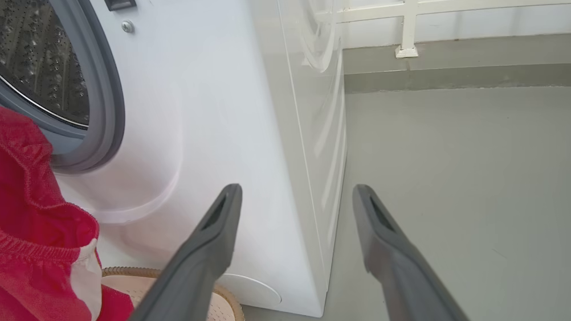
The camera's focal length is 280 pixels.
How far away does pixel x=9, y=11 sit from the point where this was shot? Report lengths in inches. A rough figure will do. -> 20 in
How far away does pixel x=36, y=61 sit from the point where this was shot? Report lengths in inches. A rough figure will do. -> 22 in
How far away does pixel x=391, y=131 sit from the point where this was shot? Report lengths in inches. A rough figure will do. -> 33 in
How far away does pixel x=448, y=70 sit from the point where this was shot? Report lengths in inches. A rough figure will do. -> 37 in
How far away does pixel x=168, y=69 sit from the point where this was shot? Report lengths in inches. A rough figure will do. -> 8 in
How far away does pixel x=505, y=96 sit from the point where this was shot? Report lengths in inches. A rough figure will do. -> 35 in
